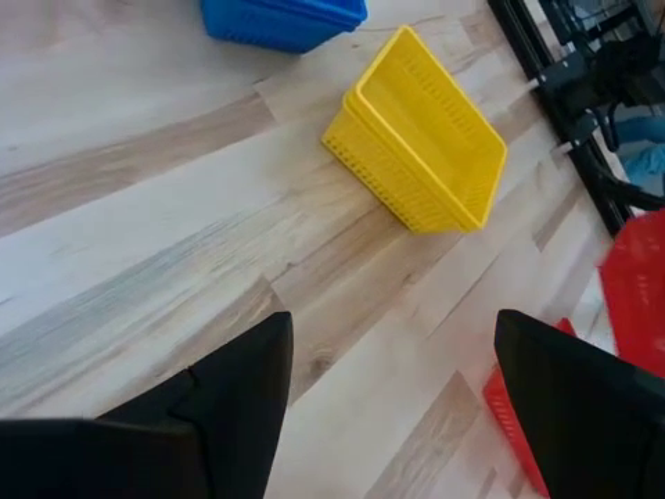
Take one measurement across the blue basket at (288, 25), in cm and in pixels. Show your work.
Actual size ~ 11.1 cm
Opposite edges: (205, 26), (356, 26)
Size in pixels = 356 - 205 = 151 px
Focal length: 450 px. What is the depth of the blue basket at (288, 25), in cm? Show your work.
Distance from the camera = focal length * actual size / size in pixels = 450 * 11.1 / 151 = 33.1 cm
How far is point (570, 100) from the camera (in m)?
0.658
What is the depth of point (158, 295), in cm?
26.4
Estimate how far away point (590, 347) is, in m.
0.083
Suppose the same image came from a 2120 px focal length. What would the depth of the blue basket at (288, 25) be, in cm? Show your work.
Distance from the camera = focal length * actual size / size in pixels = 2120 * 11.1 / 151 = 155.8 cm
